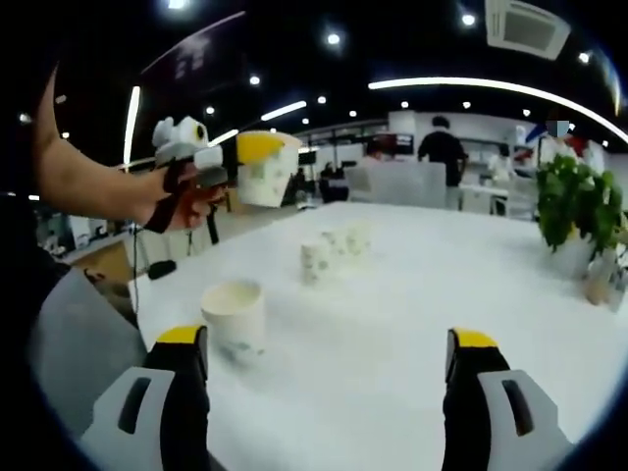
Operator: Distance of the white table at column 412, row 294 from camera < 20 cm?
Robot: no
Operator: If I'm looking through this camera, how far away is the surface at column 444, row 81? I need it in centimeters. Just the number.
Robot: 211.0
Operator: Tell me how far it is between the white table at column 412, row 294 and the held cup at column 267, row 171. I need it in centimeters. Just the number.
Robot: 29.5
Operator: Of the held cup at column 267, row 171 and the surface at column 325, row 184, which lies nearer to the camera?
Robot: held cup at column 267, row 171
Operator: Is the distance from the camera to the surface at column 318, row 229 smaller than the distance from the camera to the surface at column 332, row 379?
Robot: no
